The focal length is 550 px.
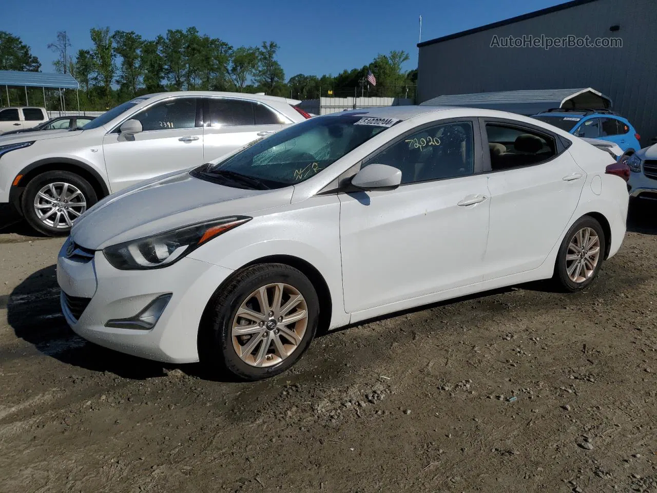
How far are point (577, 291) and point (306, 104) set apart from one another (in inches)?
1392

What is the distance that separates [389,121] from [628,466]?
250 centimetres

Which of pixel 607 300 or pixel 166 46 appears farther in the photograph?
pixel 166 46

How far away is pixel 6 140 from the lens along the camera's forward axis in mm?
7023

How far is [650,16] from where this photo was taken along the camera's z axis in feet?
63.7

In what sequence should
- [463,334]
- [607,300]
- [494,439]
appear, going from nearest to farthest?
1. [494,439]
2. [463,334]
3. [607,300]

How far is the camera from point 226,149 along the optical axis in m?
7.44

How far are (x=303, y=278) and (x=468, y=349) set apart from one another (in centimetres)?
134

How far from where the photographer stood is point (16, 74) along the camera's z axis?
109ft

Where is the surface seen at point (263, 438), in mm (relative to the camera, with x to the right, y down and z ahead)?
(-327, 961, 2770)

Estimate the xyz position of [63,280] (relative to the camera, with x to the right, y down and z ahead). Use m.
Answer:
(-1.59, 0.20, 3.32)

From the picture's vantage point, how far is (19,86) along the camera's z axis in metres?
33.5

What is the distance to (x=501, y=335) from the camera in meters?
4.07

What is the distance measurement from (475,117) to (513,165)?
0.50 meters

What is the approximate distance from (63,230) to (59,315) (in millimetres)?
2986

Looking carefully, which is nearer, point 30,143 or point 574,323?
point 574,323

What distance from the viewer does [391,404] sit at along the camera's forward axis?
3096 millimetres

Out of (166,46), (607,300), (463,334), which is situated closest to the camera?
(463,334)

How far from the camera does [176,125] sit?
7328 mm

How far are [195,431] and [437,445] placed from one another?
122cm

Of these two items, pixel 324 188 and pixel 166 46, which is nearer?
pixel 324 188

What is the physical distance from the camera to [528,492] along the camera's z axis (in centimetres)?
240

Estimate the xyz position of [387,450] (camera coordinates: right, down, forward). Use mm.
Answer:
(285, 989, 2686)
